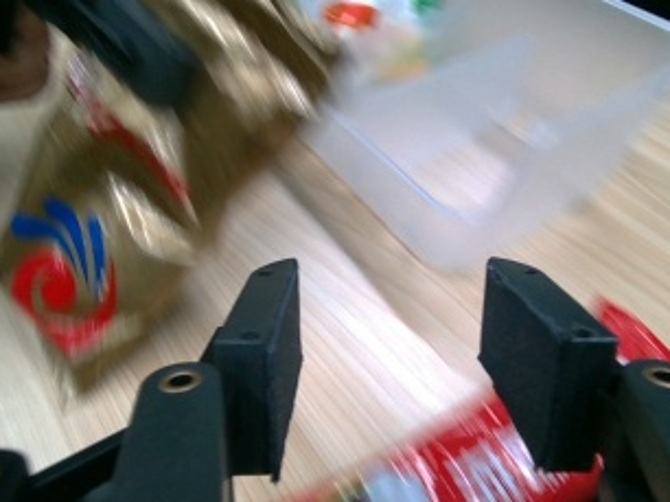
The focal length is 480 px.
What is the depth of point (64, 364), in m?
0.21
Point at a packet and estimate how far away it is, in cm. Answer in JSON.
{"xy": [139, 169], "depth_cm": 17.2}
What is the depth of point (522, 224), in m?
0.25
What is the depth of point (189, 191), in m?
0.17
